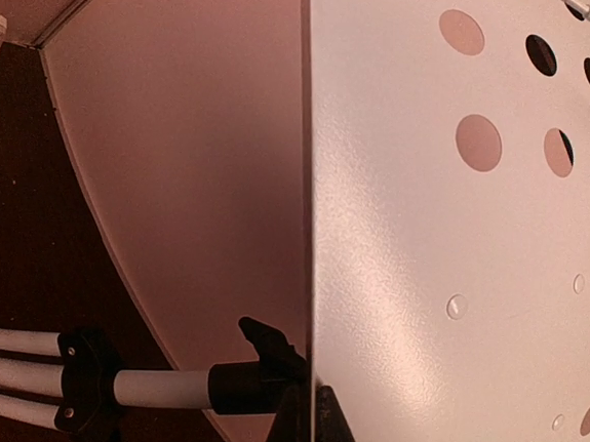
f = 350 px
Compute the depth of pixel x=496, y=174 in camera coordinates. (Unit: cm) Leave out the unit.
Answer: 10.9
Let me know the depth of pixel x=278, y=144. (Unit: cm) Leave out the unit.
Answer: 62.1
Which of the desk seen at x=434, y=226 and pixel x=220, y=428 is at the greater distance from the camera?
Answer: pixel x=220, y=428
